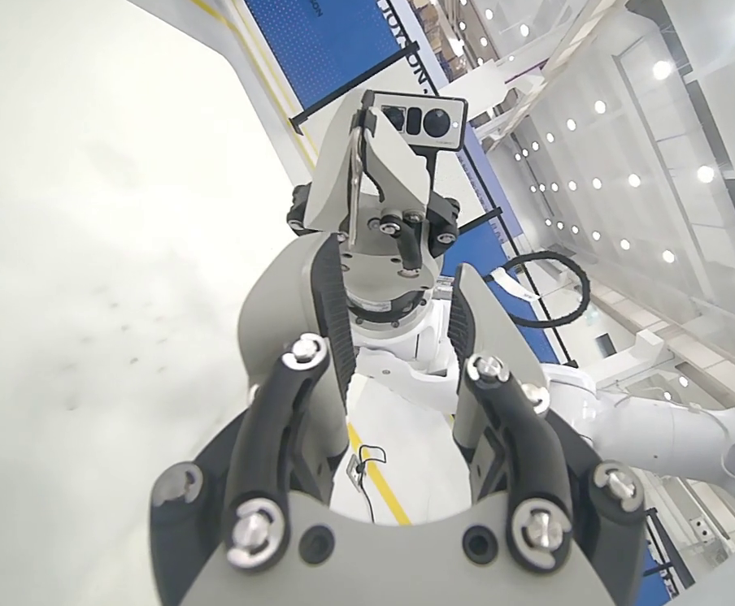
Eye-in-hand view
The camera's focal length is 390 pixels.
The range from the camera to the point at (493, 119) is 6.058 metres.
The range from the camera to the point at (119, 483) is 0.247 metres.
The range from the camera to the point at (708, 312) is 4.648 metres.
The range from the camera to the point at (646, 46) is 3.547 metres.
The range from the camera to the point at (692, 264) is 4.568 metres.
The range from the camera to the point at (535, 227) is 6.911 metres.
